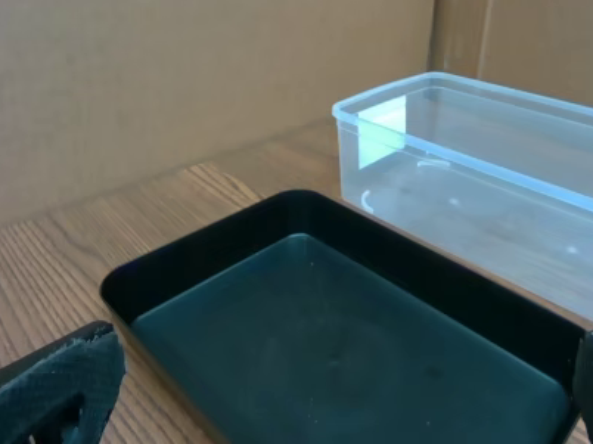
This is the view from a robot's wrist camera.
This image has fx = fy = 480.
- Distance between end-effector fingertips and the black tray near <344, 341> (cm)?
- About 24.1 cm.
